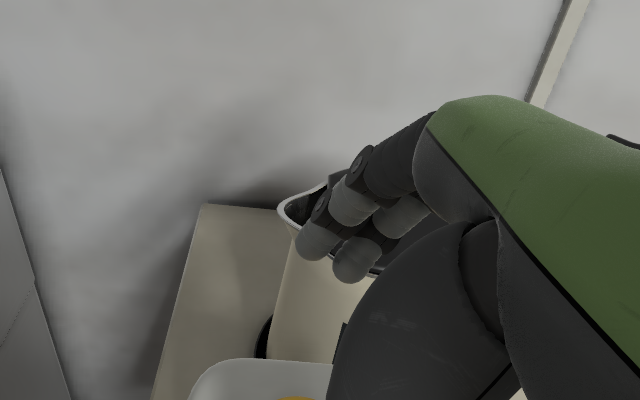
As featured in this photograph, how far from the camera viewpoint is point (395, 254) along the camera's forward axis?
1.264 feet

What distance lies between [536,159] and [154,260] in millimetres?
790

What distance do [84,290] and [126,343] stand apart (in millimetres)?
142

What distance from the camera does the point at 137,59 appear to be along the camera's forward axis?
2.017 feet

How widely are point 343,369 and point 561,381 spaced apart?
43 mm

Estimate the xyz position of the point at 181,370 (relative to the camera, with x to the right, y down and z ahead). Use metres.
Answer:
(-0.135, 0.166, 0.544)

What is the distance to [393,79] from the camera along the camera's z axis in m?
0.627

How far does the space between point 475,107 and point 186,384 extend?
1.589 feet

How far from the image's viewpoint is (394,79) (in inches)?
24.69

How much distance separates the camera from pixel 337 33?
0.593 m

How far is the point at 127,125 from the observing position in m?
0.670

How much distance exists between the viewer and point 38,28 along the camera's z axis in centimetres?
59.3

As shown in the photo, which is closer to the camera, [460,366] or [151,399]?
[460,366]

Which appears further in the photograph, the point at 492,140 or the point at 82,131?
the point at 82,131

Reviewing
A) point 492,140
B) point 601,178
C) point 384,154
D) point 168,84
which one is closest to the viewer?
point 601,178

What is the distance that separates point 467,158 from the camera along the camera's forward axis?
107 mm

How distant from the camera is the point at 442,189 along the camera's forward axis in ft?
0.373

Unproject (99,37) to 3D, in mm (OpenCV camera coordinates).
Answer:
(-236, -174, 599)

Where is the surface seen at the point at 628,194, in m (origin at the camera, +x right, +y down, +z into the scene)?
(0.038, -0.001, 0.068)

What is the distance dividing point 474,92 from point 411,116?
0.248 feet

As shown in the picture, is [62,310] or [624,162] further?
[62,310]

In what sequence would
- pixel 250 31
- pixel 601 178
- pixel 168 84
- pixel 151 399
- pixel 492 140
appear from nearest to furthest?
pixel 601 178 → pixel 492 140 → pixel 151 399 → pixel 250 31 → pixel 168 84

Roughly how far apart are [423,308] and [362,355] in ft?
0.049
